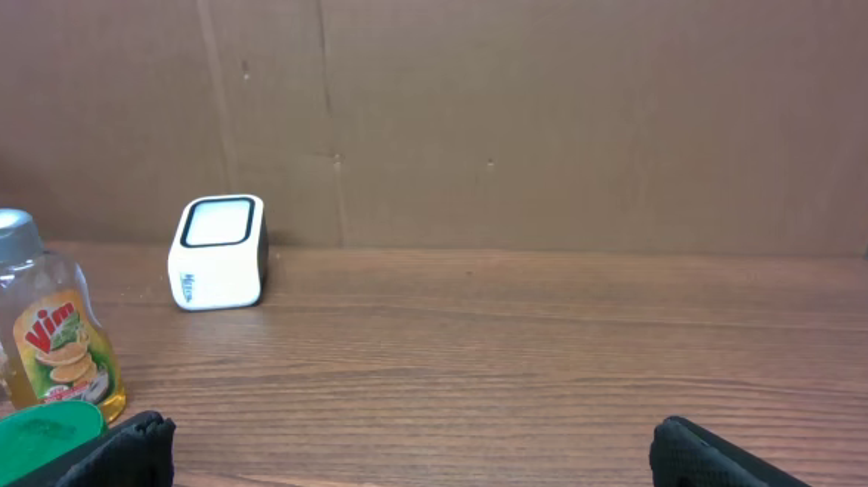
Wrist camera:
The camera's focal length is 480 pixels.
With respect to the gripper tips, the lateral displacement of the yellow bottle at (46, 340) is 245 millimeters left.
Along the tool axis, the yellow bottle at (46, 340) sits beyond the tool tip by 184 millimeters.
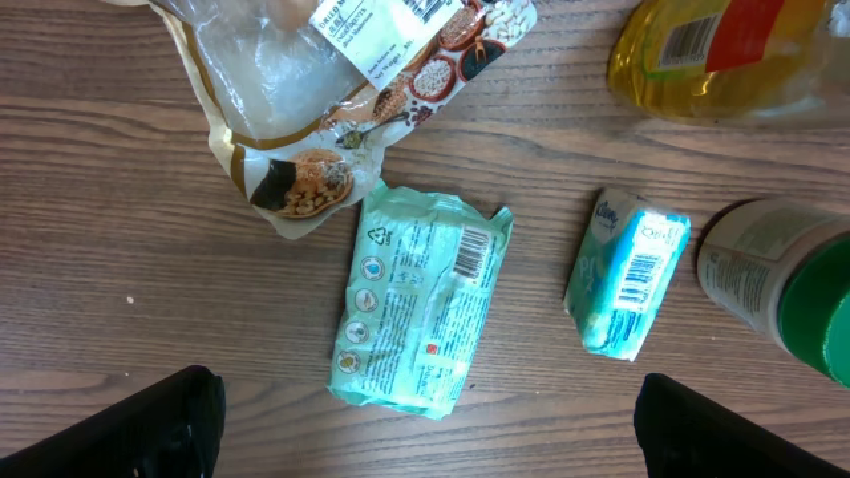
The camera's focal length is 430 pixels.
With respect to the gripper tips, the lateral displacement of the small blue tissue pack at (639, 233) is 93 millimeters right.
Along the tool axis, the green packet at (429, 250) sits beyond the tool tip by 122 millimeters.
